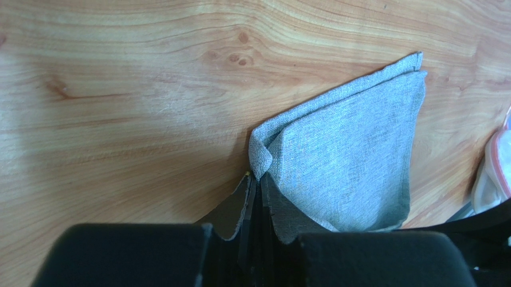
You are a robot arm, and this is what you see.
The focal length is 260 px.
Q1. Check the distance from my fingertips to the grey napkin at (348,150). I need it in mm. No need to be exact. Spell it out.
A1. Ninety millimetres.

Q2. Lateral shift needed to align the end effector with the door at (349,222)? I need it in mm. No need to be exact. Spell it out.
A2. Can't see any door.

